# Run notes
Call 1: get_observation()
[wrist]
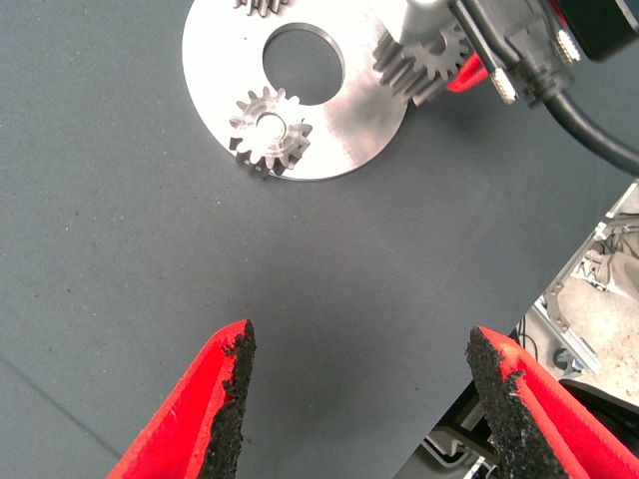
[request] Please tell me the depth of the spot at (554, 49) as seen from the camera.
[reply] 12.0 cm
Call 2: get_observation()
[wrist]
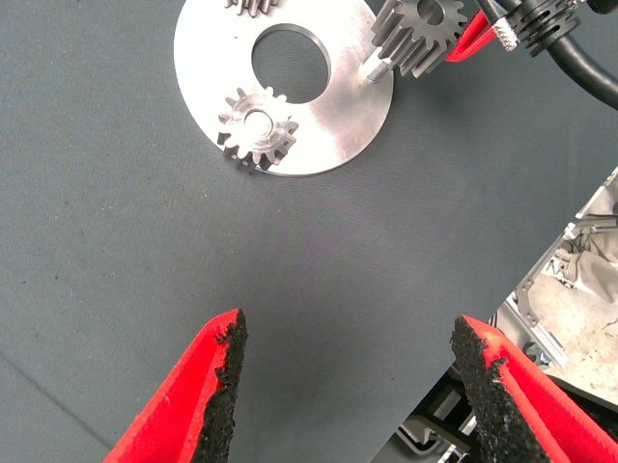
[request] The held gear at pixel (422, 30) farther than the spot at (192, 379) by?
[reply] 9.2 cm
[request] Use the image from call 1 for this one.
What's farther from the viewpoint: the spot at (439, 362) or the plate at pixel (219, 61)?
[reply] the spot at (439, 362)
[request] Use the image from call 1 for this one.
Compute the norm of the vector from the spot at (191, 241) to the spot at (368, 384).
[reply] 13.6 cm
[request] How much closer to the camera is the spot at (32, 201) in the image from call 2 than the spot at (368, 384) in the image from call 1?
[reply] 4.5 cm
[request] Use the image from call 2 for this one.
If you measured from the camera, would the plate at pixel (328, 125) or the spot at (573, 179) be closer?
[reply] the plate at pixel (328, 125)
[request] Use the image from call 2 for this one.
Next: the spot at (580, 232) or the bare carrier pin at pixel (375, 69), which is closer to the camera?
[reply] the bare carrier pin at pixel (375, 69)
